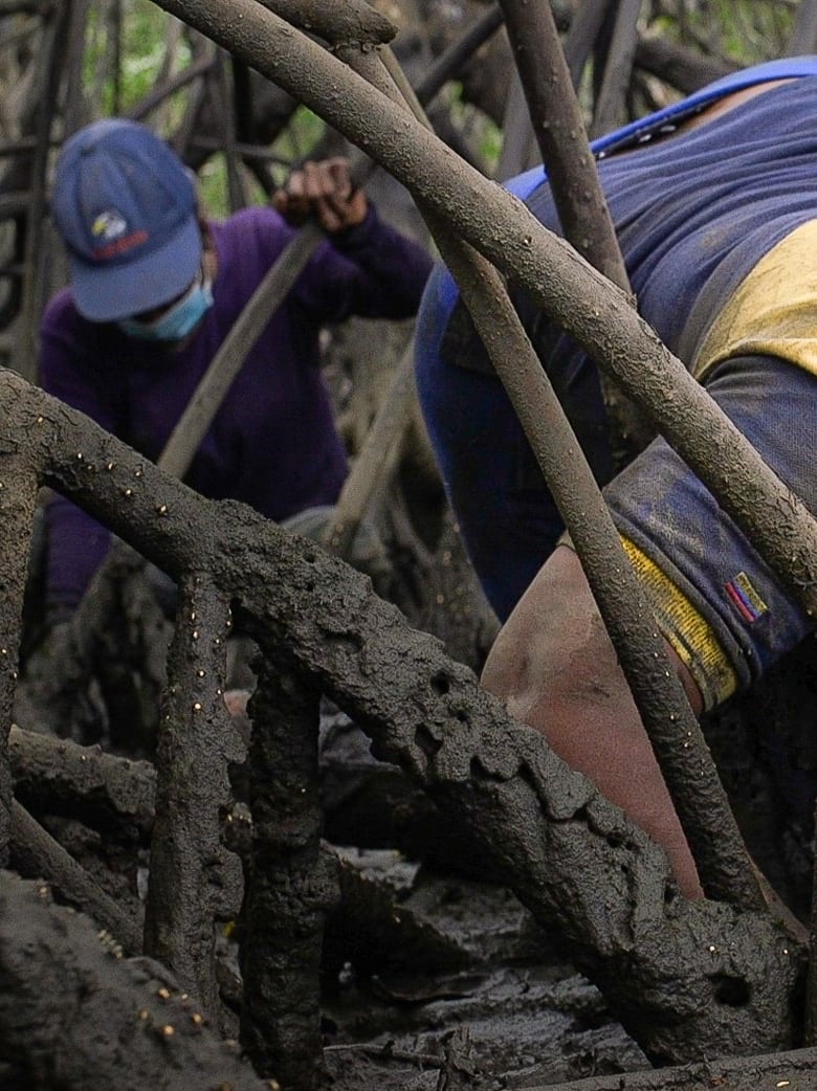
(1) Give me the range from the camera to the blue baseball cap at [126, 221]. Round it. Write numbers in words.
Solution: three hundred sixteen centimetres
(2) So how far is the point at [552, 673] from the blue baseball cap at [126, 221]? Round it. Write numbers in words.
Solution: one hundred forty-eight centimetres
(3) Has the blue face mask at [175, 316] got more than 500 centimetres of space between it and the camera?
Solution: no
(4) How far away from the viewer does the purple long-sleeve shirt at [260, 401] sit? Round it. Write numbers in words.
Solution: three hundred twenty-four centimetres
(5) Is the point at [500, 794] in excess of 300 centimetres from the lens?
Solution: no
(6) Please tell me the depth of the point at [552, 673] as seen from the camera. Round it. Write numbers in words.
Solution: one hundred eighty-four centimetres
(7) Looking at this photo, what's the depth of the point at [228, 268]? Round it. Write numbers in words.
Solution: three hundred twenty-three centimetres
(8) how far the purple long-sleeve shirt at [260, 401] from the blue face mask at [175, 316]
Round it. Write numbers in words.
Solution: seventeen centimetres
